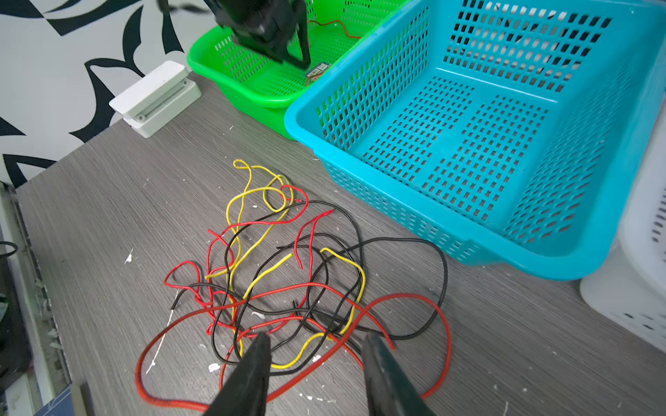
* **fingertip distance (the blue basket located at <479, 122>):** 365 millimetres
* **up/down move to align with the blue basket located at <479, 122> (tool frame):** up: 45 millimetres
